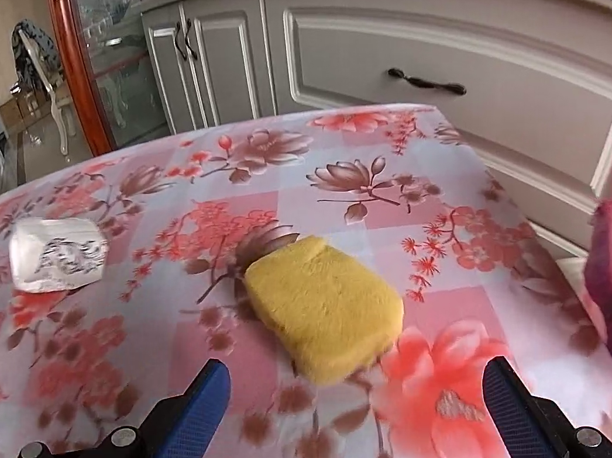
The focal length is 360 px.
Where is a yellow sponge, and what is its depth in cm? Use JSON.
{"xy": [323, 305], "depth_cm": 14.8}
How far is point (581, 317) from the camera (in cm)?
17.5
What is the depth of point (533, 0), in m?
0.287
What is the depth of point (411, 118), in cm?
34.4
